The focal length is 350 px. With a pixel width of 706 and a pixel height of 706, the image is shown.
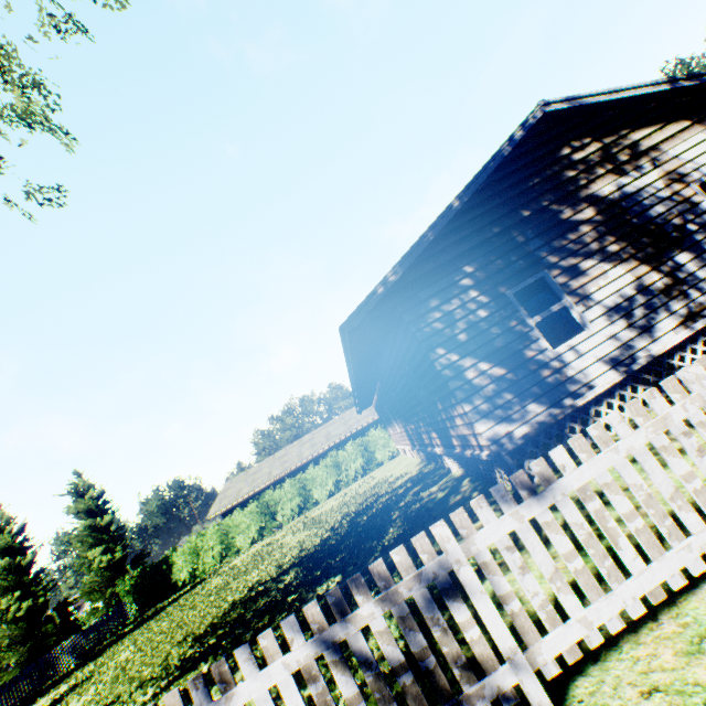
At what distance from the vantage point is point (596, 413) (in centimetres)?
862

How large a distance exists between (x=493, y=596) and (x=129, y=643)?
19228mm

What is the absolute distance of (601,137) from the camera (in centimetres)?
823

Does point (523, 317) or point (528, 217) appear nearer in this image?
point (523, 317)

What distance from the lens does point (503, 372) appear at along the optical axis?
273 inches

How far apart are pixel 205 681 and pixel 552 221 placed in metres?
9.17

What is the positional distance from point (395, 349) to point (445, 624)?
7.27m

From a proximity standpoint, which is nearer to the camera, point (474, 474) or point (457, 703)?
point (457, 703)

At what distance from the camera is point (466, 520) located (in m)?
2.76

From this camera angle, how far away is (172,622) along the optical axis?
46.9 ft

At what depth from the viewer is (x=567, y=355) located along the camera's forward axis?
22.9ft

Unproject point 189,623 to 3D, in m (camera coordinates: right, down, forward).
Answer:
(-5.58, 9.22, 12.02)

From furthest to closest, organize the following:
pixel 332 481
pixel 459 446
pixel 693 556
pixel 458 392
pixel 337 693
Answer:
pixel 332 481 > pixel 459 446 > pixel 458 392 > pixel 337 693 > pixel 693 556

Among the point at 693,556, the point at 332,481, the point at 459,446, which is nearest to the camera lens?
the point at 693,556

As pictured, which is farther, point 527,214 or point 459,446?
point 459,446

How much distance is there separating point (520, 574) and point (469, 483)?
6920mm

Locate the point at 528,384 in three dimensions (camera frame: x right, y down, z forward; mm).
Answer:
(3425, 612, 6871)

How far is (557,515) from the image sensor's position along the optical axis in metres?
5.02

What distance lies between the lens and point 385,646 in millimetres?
2572

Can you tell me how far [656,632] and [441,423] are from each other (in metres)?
6.53

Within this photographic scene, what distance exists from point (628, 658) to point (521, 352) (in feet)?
17.0

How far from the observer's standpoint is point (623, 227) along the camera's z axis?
764 cm

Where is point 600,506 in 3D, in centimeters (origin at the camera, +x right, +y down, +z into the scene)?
(193, 120, 275)
